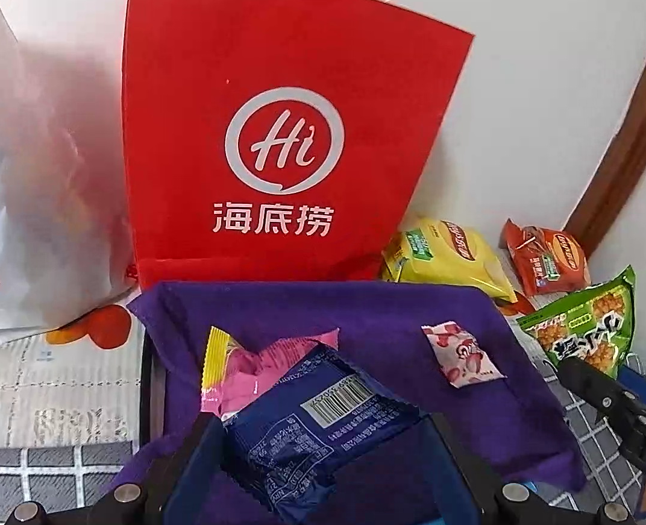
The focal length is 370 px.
Let me know the depth of the surface at (158, 286).
Approximately 271 millimetres
Let me know the depth of the red paper bag seen at (290, 134).
Approximately 249 millimetres
Let me know the depth of the small pink-and-white candy packet seen at (461, 358).
Approximately 306 millimetres
Let me know the depth of the pink packet seen at (261, 369).
Approximately 204 millimetres
Let me know the depth of the surface at (25, 492).
Approximately 144 millimetres
Let me know the depth of the dark blue snack packet seen at (326, 436).
Approximately 104 millimetres
Please determine how far apart the small pink-and-white candy packet seen at (461, 358) and the purple cloth-lined tray seen at (387, 309) are.
Approximately 83 millimetres
The purple cloth-lined tray seen at (387, 309) — depth?
Approximately 343 millimetres
